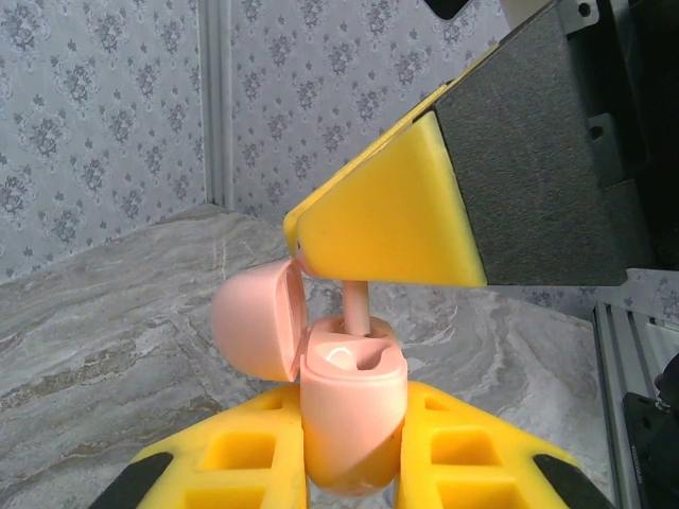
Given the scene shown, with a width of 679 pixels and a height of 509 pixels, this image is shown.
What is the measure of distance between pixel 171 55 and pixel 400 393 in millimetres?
782

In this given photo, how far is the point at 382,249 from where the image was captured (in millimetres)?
75

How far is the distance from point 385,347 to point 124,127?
709 mm

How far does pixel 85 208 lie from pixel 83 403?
361 millimetres

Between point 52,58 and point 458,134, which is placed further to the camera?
point 52,58

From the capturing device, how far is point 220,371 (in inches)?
17.17

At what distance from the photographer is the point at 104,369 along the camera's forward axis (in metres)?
0.42

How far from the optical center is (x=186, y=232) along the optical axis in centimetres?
71.5

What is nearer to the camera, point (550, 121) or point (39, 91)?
point (550, 121)

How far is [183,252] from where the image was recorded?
65.2cm

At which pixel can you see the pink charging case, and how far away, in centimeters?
(350, 419), 7.0 centimeters

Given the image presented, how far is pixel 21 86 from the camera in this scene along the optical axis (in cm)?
50.8

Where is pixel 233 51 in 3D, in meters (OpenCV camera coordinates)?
(-0.194, -0.381, 0.775)

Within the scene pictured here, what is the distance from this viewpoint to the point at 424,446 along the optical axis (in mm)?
66

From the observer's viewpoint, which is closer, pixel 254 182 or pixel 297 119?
pixel 297 119

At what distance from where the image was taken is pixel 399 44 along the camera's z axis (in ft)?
2.14

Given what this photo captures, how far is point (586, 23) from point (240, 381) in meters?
0.42

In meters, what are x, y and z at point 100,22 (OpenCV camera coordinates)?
(-0.331, -0.324, 0.575)
